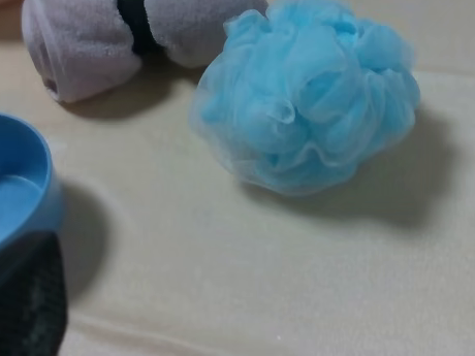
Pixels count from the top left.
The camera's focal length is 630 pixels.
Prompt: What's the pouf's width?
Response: around 5.1 inches

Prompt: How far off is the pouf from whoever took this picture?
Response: around 14.1 inches

